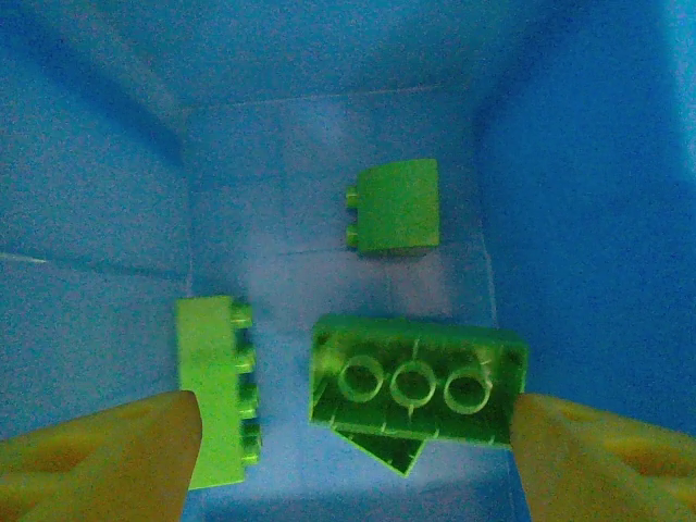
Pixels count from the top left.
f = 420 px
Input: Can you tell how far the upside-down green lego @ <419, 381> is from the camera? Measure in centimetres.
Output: 13.0 centimetres or so.
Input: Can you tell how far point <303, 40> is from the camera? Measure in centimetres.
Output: 14.3 centimetres or so.
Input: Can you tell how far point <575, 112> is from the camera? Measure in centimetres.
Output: 10.3 centimetres or so.
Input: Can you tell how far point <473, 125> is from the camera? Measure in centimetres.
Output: 17.7 centimetres or so.
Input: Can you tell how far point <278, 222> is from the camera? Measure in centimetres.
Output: 18.1 centimetres or so.
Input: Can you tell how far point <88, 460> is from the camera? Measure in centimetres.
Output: 6.2 centimetres or so.
